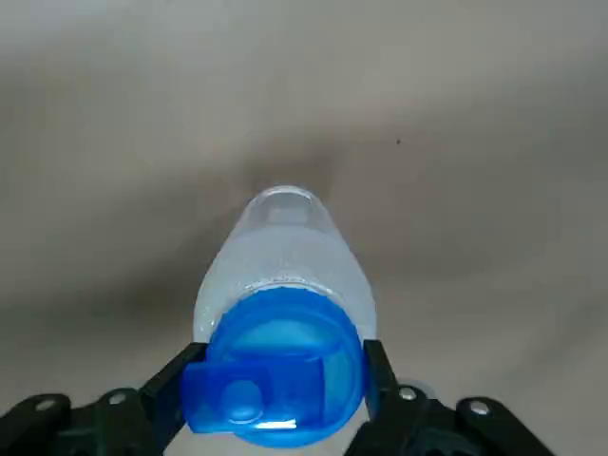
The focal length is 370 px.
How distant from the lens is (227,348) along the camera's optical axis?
133 millimetres

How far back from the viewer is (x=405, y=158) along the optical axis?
1.224 feet

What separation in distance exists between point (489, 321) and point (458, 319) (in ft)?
0.13

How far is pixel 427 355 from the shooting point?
466mm

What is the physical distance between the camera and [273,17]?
32.5 cm

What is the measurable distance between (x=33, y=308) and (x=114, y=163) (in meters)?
0.21

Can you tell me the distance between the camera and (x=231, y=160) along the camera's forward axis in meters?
0.37

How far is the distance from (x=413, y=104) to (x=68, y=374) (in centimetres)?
52.6

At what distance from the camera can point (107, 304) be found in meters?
0.43

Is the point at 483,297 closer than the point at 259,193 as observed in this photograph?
No

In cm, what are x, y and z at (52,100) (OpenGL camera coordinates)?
(-24.1, 12.7, -34.8)

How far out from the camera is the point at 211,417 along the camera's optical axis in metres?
0.12

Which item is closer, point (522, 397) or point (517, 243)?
point (517, 243)

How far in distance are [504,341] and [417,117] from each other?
304 mm

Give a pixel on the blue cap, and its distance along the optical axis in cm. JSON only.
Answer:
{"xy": [275, 366], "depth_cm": 13.0}

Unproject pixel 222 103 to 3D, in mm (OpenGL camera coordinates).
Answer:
(-79, 125, -351)

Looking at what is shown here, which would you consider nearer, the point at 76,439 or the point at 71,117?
the point at 76,439

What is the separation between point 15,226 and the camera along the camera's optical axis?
395 mm
